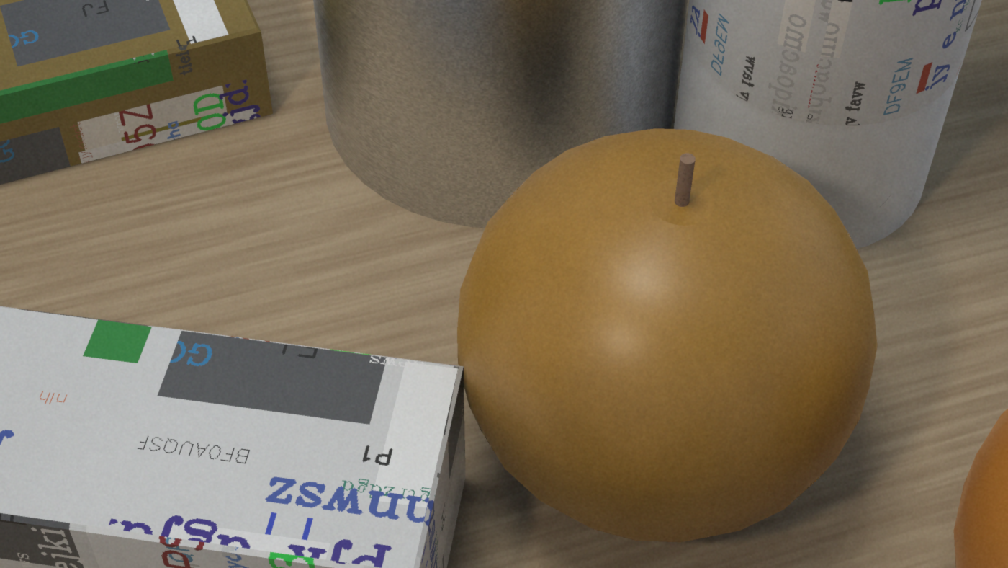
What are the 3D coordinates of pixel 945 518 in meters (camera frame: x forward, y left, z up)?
(0.304, -0.087, -0.046)

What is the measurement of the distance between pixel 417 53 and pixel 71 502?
0.380ft

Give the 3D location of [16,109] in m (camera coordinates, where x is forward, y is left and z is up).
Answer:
(0.347, 0.109, 0.039)

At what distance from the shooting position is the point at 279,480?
0.867ft

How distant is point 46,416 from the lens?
0.895 feet

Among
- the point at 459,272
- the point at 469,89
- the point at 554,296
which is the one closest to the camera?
the point at 554,296

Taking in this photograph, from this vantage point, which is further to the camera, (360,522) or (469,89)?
(469,89)

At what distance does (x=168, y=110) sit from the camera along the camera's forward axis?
0.36m

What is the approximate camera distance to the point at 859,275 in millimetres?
272

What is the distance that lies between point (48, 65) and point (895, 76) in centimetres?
18.5

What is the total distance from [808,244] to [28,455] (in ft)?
0.46

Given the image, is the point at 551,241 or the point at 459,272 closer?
the point at 551,241

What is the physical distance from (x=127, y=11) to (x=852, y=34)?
167mm

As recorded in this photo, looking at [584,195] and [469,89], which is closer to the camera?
[584,195]

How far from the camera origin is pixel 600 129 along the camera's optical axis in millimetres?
338

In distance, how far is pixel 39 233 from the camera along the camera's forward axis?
352 mm

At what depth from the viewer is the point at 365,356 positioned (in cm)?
28.2

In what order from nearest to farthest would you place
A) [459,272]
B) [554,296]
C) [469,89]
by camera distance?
[554,296] → [469,89] → [459,272]

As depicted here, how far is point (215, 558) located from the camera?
25.8cm

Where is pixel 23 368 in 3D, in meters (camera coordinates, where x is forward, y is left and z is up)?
(0.279, 0.087, -0.015)

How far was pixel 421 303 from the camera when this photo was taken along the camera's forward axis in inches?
13.35

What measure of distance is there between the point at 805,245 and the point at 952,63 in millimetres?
81

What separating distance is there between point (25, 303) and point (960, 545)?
0.20m
